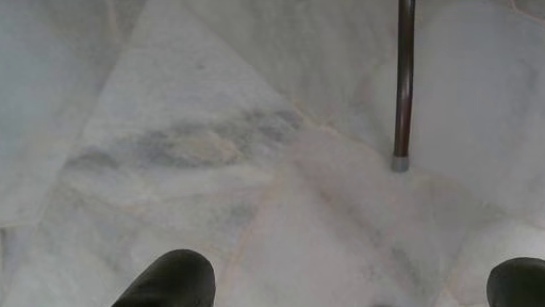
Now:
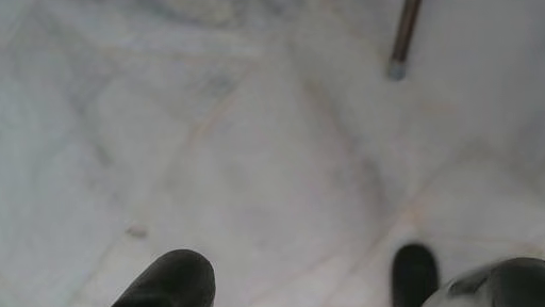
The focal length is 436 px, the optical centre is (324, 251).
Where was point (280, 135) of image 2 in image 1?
[308, 246]
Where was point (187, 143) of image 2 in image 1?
[223, 274]
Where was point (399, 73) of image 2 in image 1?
[403, 165]
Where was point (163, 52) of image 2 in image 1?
[182, 197]
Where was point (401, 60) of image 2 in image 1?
[403, 154]
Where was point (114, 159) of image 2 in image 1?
hidden
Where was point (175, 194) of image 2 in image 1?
out of view
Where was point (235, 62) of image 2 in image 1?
[250, 190]
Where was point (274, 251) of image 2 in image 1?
out of view
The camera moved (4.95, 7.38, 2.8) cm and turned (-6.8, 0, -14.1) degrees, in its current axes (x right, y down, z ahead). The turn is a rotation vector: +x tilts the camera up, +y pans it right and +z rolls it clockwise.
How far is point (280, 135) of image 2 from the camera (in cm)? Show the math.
In image 1: (308, 246)
Lens distortion: small
Without the rotation = (308, 246) rotated by (6.8, 0, 14.1) degrees = (316, 191)
Disparity in y = 191 - 135 = 56 px
Pixels from centre = 191 - 251 = -60 px
Depth = (focal length * move down - pixels from centre * move ahead) / disparity = (436 * 7.38 - (-60) * 2.8) / 56 = (3217.68 - (-168)) / 56 = 3385.68 / 56 = 60.5 cm
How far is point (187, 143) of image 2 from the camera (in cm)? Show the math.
In image 1: (223, 274)
Lens distortion: small
Without the rotation = (223, 274) rotated by (6.8, 0, 14.1) degrees = (226, 197)
Disparity in y = 197 - 143 = 54 px
Pixels from centre = 197 - 251 = -54 px
Depth = (focal length * move down - pixels from centre * move ahead) / disparity = (436 * 7.38 - (-54) * 2.8) / 54 = (3217.68 - (-151.2)) / 54 = 3368.88 / 54 = 62.4 cm
